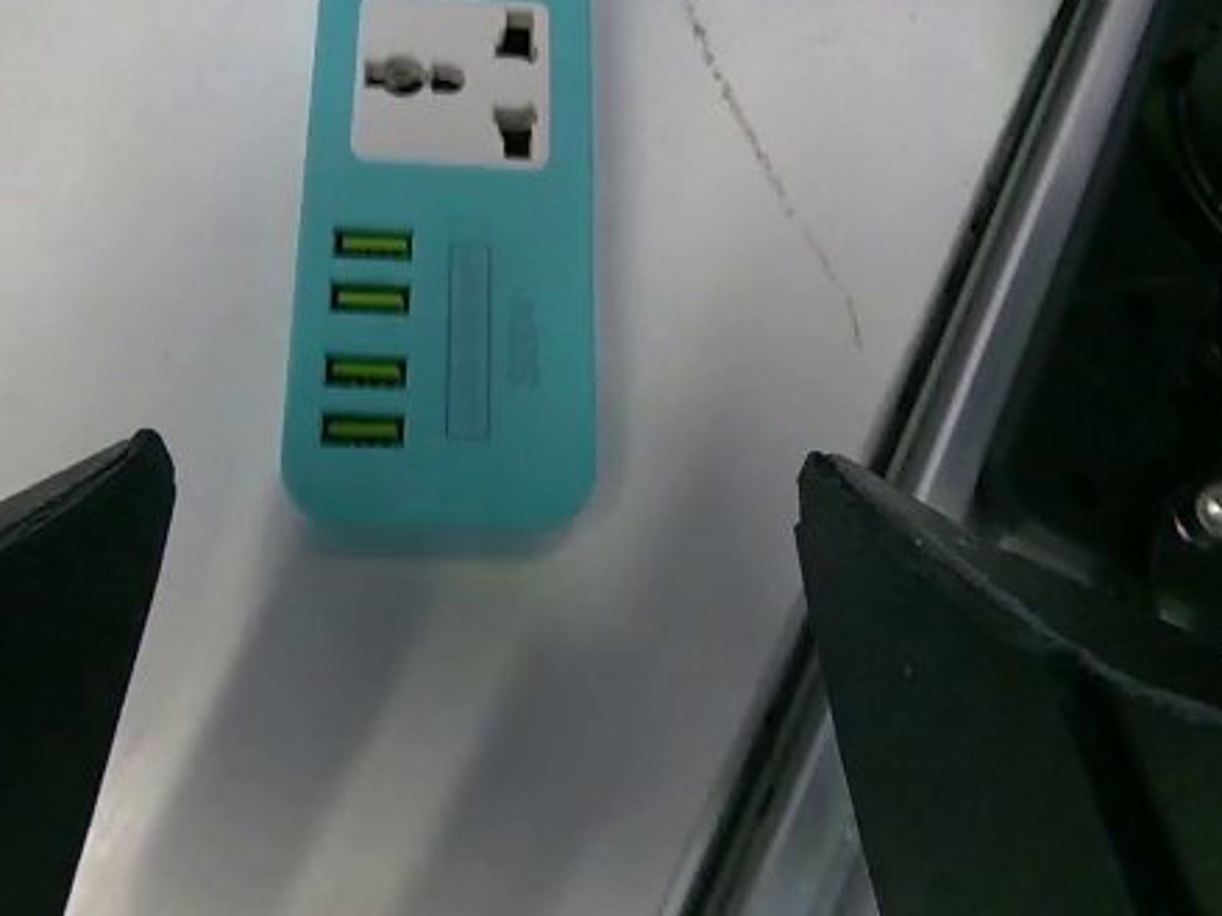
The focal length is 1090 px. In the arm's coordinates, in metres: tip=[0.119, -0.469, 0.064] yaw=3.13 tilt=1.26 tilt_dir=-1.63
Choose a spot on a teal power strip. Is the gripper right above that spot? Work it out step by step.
Teal power strip: at (446, 324)
Going straight down, the gripper lands at: (472, 503)
Offset right in the image ≈ -0.005 m
Offset up in the image ≈ 0.029 m
Image right, in the arm's axes = (cos(yaw), sin(yaw)) = (cos(3.13), sin(3.13)) = (-1.000, 0.012)
Image up, in the arm's axes = (-sin(yaw), cos(yaw)) = (-0.012, -1.000)
Move = offset right × image right + offset up × image up = -0.005 × (-1.000, 0.012) + 0.029 × (-0.012, -1.000) = (0.005, -0.029) m
Target = tip + move = (0.119, -0.469) + (0.005, -0.029) = (0.124, -0.498) m
Distance to move = √(0.005² + (-0.029)²) = 0.029 m
Lined up (within 0.02 m)? 0.029 ≥ 0.02, so no
